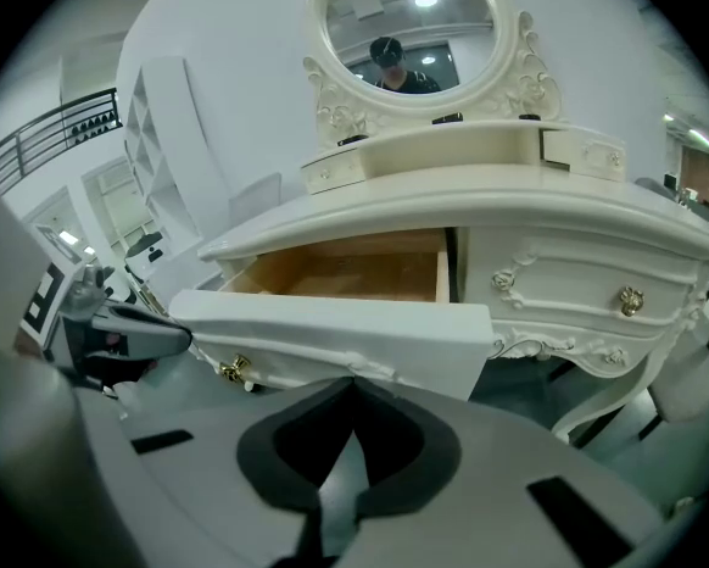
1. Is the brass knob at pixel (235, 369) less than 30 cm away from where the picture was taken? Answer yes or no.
Yes.
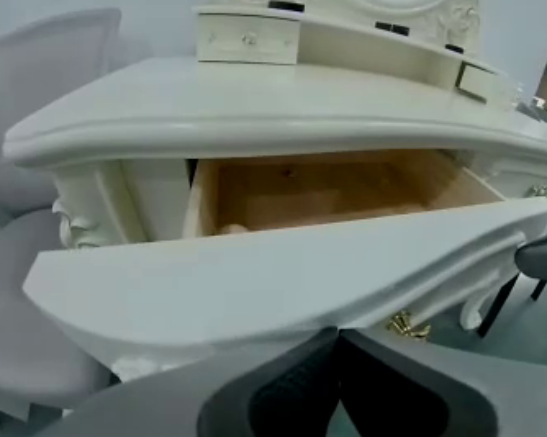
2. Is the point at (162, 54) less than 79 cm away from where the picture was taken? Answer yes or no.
Yes.
